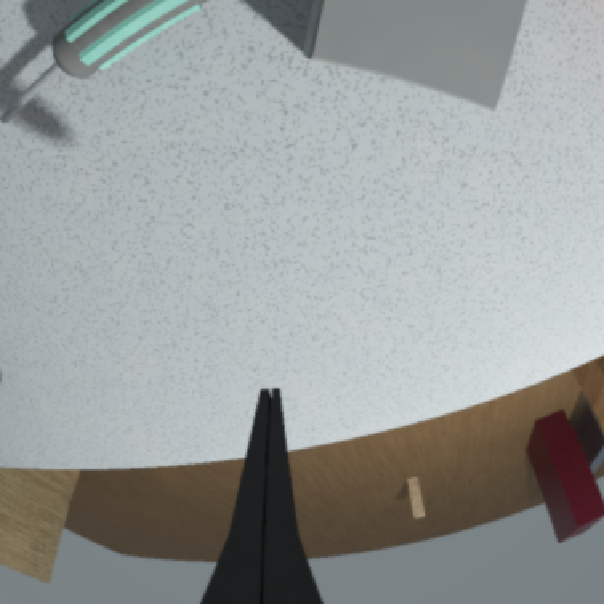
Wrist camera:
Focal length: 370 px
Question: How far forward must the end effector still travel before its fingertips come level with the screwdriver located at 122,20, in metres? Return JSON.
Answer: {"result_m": 0.045}

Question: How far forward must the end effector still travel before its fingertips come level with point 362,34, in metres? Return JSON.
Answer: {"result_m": 0.017}

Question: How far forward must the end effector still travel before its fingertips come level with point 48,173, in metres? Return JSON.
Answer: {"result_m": 0.067}

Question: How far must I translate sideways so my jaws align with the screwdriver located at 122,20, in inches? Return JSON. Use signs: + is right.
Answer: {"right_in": -1.7}

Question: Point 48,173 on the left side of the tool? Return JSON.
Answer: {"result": true}

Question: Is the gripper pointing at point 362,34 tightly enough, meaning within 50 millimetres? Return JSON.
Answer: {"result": false}

